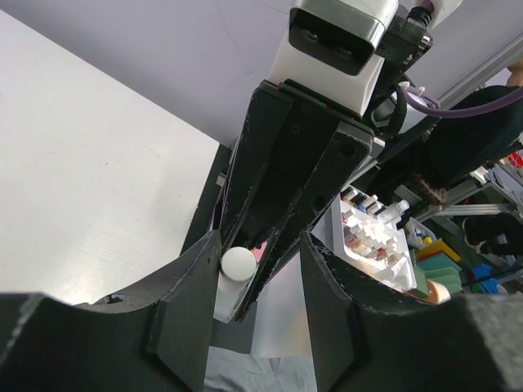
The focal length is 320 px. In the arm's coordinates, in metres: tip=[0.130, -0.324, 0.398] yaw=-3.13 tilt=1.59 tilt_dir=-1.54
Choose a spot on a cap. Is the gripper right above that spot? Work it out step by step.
Cap: at (239, 263)
Going straight down, the gripper lands at: (86, 382)
Offset right in the picture ≈ -0.005 m, after correcting for the viewing angle (in raw pixels, the point is right of the landing spot)
Offset up in the picture ≈ -0.010 m, after correcting for the viewing angle (in raw pixels, the point is above the landing spot)
Picture right, in the arm's axes = (cos(yaw), sin(yaw)) = (cos(-3.13), sin(-3.13)) = (-1.000, -0.012)
Picture up, in the arm's axes = (-sin(yaw), cos(yaw)) = (0.012, -1.000)
Move = offset right · picture right + offset up · picture up = -0.005 · (-1.000, -0.012) + (-0.010) · (0.012, -1.000) = (0.005, 0.010) m
Goal = tip + move = (0.130, -0.324) + (0.005, 0.010) = (0.135, -0.314) m
Distance to move = √(0.005² + 0.010²) = 0.011 m
Lined up (within 0.02 m)? 0.011 < 0.02, so yes
